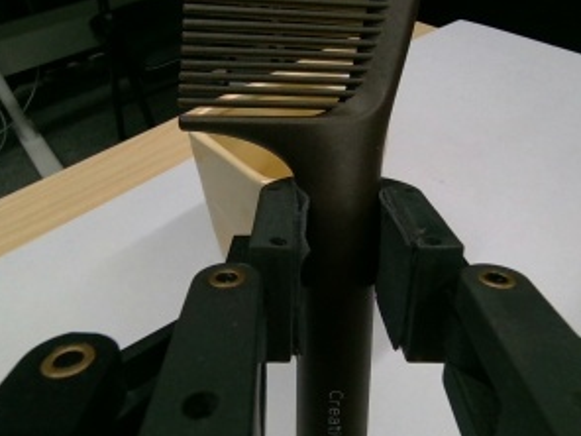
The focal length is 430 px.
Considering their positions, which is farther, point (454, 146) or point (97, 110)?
point (97, 110)

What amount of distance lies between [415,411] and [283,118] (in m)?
0.186

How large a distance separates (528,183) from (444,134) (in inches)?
3.40

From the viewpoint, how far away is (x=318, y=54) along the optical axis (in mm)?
94

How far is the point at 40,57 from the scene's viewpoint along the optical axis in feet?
4.590

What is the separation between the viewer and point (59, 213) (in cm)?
36.6

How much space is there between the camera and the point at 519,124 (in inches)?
15.24

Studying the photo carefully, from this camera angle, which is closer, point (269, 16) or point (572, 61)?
point (269, 16)

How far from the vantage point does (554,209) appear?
310mm

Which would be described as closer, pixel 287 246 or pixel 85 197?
pixel 287 246

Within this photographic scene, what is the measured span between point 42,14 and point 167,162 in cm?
133.1

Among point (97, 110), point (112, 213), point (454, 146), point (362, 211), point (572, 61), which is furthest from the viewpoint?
point (97, 110)

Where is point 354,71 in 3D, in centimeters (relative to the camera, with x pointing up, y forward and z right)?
(3.3, 9.4, 1.4)

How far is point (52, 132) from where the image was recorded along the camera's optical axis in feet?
5.165

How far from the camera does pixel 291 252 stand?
77 millimetres

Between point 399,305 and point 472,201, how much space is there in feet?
0.872

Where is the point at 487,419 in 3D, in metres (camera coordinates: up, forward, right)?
(-0.031, 0.065, 0.031)

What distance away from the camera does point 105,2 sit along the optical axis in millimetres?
1032

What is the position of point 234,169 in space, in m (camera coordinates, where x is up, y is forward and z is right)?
(0.022, 0.194, -0.025)

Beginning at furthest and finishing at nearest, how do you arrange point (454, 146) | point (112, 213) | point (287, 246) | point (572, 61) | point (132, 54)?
point (132, 54), point (572, 61), point (454, 146), point (112, 213), point (287, 246)

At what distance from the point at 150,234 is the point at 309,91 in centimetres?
24.9

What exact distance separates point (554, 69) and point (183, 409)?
538 millimetres

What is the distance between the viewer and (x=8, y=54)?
1.335 m
